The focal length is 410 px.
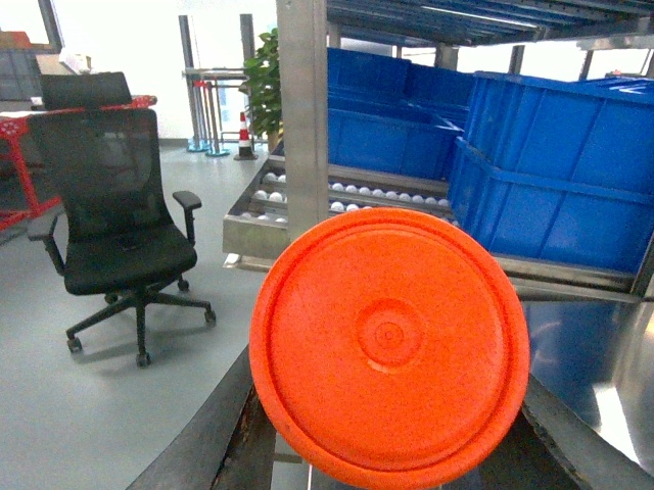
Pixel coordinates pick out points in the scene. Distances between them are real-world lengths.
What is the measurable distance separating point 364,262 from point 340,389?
0.83 inches

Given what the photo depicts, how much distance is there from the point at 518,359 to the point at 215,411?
50 millimetres

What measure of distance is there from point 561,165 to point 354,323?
78.3cm

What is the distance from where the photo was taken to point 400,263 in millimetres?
69

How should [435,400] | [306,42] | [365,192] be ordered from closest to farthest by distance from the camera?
1. [435,400]
2. [306,42]
3. [365,192]

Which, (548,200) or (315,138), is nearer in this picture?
(315,138)

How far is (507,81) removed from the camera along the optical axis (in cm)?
72.7

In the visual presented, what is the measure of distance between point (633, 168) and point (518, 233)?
0.702ft

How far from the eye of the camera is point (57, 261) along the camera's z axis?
1.65 metres

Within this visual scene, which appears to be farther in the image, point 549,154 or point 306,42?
point 549,154

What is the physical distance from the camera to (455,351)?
0.222 ft

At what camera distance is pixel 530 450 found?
2.58 inches

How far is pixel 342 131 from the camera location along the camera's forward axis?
115.3 cm

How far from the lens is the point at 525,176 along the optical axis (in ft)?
2.37

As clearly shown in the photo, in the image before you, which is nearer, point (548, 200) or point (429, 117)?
point (548, 200)

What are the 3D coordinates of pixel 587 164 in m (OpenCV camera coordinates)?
(0.442, -0.157, 0.718)

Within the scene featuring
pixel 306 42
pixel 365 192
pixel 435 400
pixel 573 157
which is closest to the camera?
pixel 435 400

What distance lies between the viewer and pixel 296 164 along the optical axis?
2.084 feet

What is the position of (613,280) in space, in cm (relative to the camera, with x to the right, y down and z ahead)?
(52.4, 4.9, 77.0)

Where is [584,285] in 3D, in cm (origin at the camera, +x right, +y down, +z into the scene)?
(46.9, 5.9, 77.3)

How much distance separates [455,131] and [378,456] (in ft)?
3.87

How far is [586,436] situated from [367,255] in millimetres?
45

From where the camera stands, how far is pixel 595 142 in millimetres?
701
